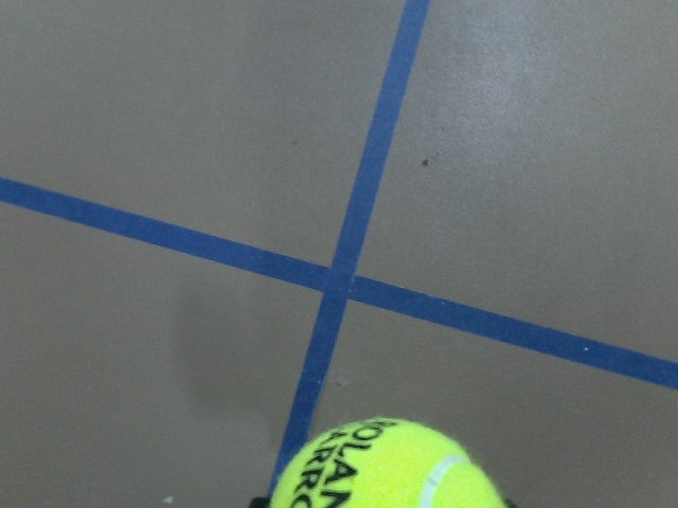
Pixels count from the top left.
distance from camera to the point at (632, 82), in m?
Roughly 0.201 metres from the viewpoint.
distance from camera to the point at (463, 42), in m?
Roughly 0.206 metres from the viewpoint.
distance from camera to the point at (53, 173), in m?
Roughly 0.209 metres from the viewpoint.
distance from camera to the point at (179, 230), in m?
Roughly 0.203 metres from the viewpoint.
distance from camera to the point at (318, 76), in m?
Roughly 0.207 metres from the viewpoint.
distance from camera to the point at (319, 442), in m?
Roughly 0.130 metres from the viewpoint.
